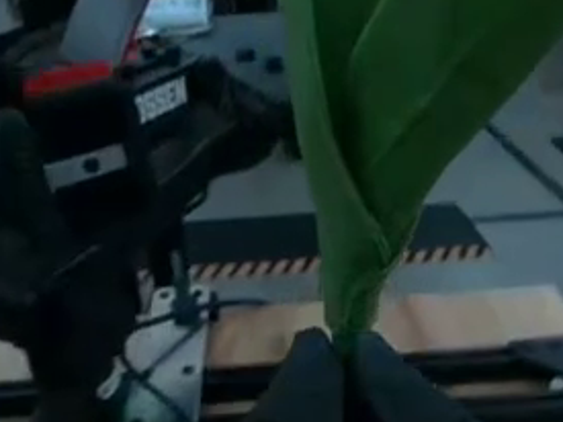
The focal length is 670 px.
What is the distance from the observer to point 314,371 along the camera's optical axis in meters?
0.088

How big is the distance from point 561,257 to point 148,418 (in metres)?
2.157

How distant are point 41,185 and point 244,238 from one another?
227.8 centimetres

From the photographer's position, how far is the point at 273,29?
1036 millimetres

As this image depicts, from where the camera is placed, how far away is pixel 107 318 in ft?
1.348

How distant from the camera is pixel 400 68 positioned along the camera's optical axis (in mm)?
85

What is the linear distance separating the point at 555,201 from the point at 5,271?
2.787 meters

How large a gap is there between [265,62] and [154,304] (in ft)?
1.288

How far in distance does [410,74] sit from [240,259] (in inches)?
90.34

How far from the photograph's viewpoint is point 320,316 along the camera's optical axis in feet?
1.905

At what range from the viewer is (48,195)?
0.795 ft

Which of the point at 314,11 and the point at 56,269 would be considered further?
the point at 56,269

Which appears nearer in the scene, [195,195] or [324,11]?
[324,11]

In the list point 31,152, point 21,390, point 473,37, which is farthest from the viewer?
point 21,390

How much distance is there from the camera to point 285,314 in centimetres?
58.6

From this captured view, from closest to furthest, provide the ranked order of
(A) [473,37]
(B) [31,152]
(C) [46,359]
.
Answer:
(A) [473,37] → (B) [31,152] → (C) [46,359]

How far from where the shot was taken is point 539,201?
2.729 m

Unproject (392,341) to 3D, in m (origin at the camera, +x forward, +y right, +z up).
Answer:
(0.545, 0.091, -0.108)

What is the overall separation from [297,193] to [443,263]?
30.38 inches

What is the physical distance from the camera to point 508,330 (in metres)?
0.548

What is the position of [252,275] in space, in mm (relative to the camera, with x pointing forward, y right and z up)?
(2256, -98, -220)

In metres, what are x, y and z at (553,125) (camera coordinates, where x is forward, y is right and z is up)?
(3.541, 1.437, 0.446)

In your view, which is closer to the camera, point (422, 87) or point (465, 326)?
point (422, 87)
